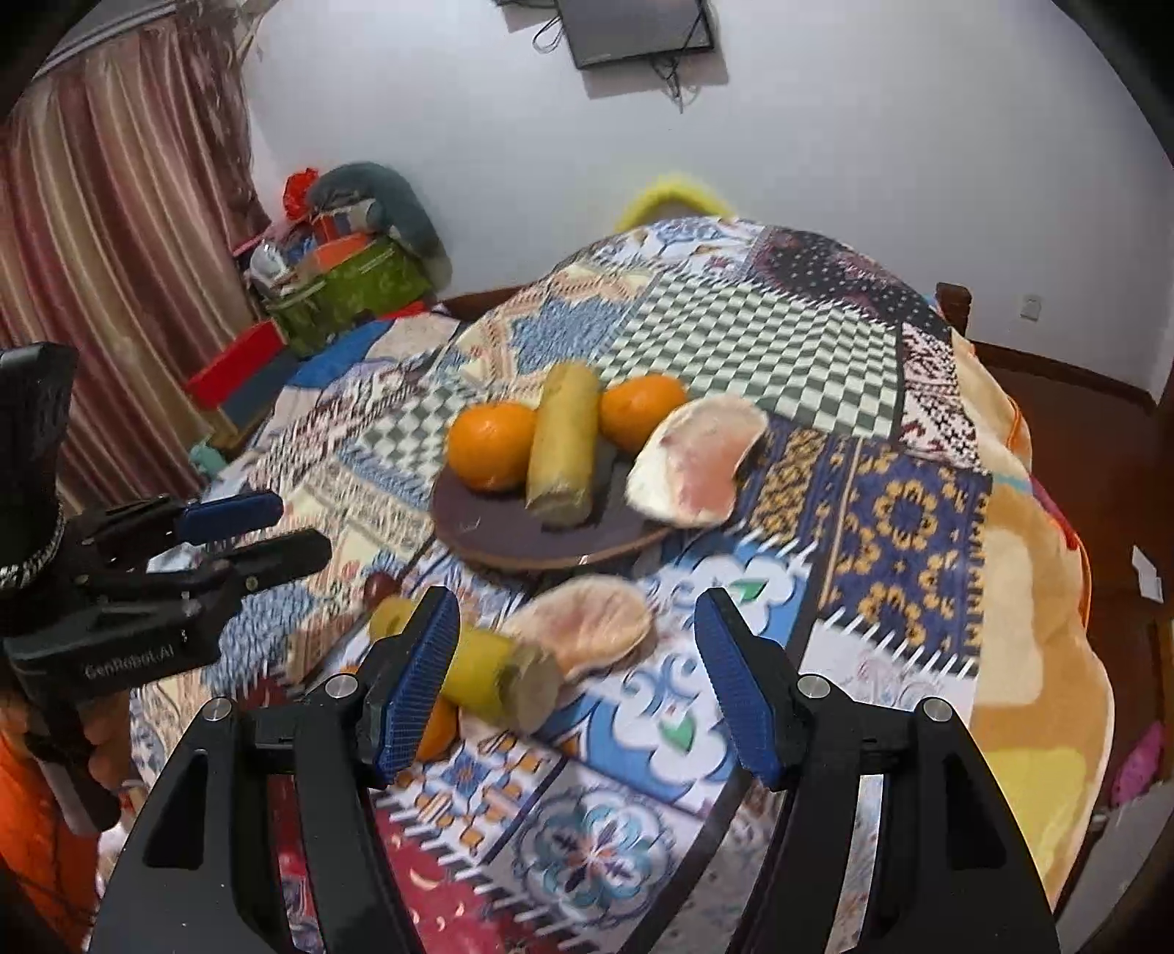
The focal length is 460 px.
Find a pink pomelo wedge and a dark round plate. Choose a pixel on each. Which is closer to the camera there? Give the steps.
Pink pomelo wedge: at (682, 475), depth ≈ 21.6 cm
Dark round plate: at (483, 528), depth ≈ 26.4 cm
Compare the depths: 21.6 < 26.4
Closer: pink pomelo wedge
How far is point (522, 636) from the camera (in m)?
0.20
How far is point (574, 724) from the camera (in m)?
0.17
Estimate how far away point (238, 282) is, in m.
1.34
